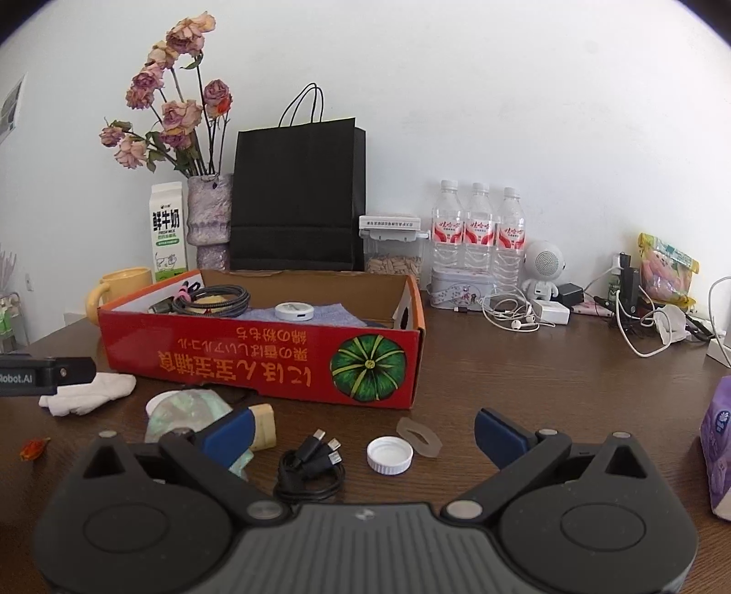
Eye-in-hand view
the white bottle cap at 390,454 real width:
0.031m
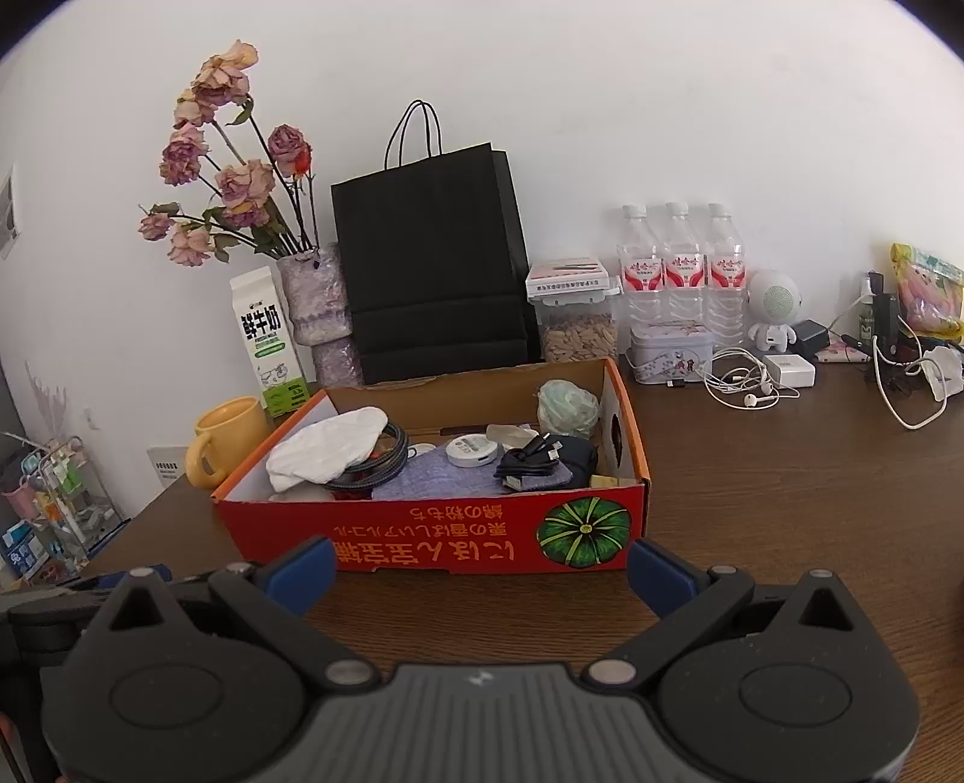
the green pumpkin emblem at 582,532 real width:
0.061m
